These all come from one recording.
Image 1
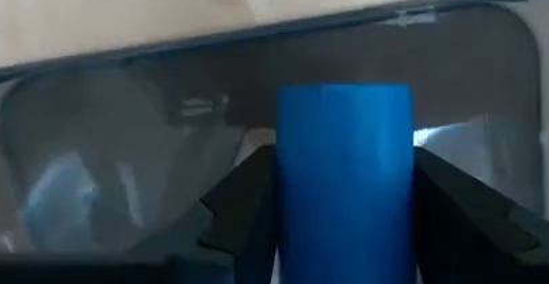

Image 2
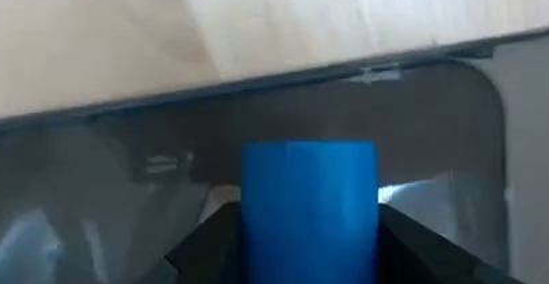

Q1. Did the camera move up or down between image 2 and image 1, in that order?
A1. Down

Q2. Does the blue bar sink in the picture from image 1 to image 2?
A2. Yes

